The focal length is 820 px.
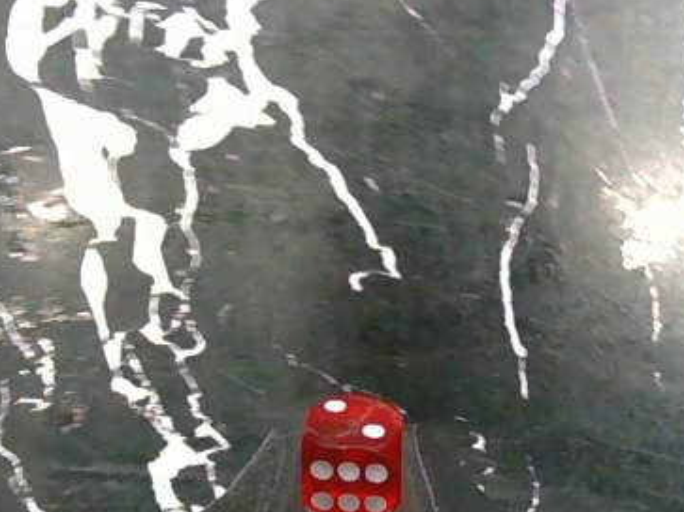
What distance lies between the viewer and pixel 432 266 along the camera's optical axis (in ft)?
0.555

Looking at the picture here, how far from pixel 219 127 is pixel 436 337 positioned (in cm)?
6.2

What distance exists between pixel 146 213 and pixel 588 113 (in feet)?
0.302

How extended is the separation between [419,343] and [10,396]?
10.1cm

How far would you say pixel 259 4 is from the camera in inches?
6.25

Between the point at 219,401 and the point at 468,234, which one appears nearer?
the point at 468,234

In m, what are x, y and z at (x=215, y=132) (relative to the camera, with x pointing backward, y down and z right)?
(-0.168, -0.024, -0.025)

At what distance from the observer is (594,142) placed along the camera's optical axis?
6.14 inches

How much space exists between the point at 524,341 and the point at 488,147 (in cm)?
4.2

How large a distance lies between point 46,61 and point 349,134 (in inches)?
2.47

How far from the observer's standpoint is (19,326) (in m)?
0.191

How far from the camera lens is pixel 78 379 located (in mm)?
193

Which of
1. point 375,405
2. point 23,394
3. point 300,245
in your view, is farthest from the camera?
point 23,394

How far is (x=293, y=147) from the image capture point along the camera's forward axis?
166 millimetres

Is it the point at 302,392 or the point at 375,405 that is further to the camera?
the point at 302,392

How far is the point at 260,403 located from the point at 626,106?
10.0 centimetres

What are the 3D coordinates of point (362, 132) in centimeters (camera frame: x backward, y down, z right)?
(-16.3, -2.4, 0.4)

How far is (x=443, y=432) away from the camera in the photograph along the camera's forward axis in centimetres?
18.1

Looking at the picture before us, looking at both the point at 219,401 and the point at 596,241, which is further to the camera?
the point at 219,401

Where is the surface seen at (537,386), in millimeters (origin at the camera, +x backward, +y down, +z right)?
(-174, 28, 42)

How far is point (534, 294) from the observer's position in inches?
6.59

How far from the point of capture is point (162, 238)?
17.8cm

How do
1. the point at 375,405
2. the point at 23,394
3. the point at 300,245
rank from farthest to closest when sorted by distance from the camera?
the point at 23,394
the point at 300,245
the point at 375,405
